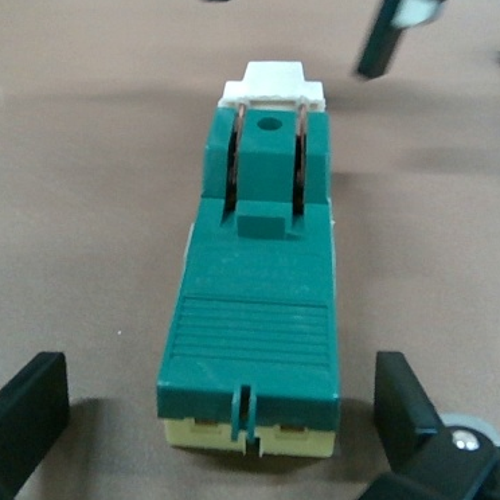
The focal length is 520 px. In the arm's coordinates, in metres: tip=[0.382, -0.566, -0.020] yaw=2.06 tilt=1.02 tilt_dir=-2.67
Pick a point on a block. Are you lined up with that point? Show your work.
Block: at (257, 286)
Where the gripper would land if lowered straight down: (221, 382)
Gap right in the picture ≈ 0.012 m
Gap up in the picture ≈ 0.003 m
Picture right, in the arm's axes = (cos(yaw), sin(yaw)) = (cos(2.06), sin(2.06)) = (-0.470, 0.883)
Picture up, in the arm's axes = (-sin(yaw), cos(yaw)) = (-0.883, -0.470)
Move = gap right × picture right + gap up × picture up = 0.012 × (-0.470, 0.883) + 0.003 × (-0.883, -0.470) = (-0.008, 0.009) m
Target = tip + move = (0.382, -0.566) + (-0.008, 0.009) = (0.374, -0.557) m
Distance to move = √((-0.008)² + 0.009²) = 0.012 m
Lined up (within 0.02 m)? 0.012 < 0.02, so yes
